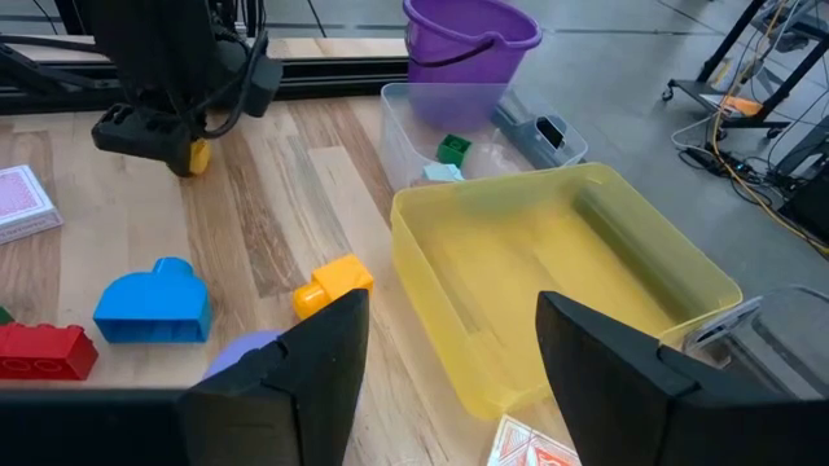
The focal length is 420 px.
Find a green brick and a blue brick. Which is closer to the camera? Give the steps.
Green brick: at (454, 149), depth ≈ 48.5 cm
Blue brick: at (153, 310), depth ≈ 27.5 cm
Compare the depths: 27.5 < 48.5
Closer to the camera: blue brick
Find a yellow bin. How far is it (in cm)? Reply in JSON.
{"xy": [557, 231], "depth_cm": 45.6}
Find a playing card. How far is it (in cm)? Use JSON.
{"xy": [525, 447], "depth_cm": 27.3}
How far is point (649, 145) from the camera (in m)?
2.50
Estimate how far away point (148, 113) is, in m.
0.30
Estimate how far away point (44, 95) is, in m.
0.42
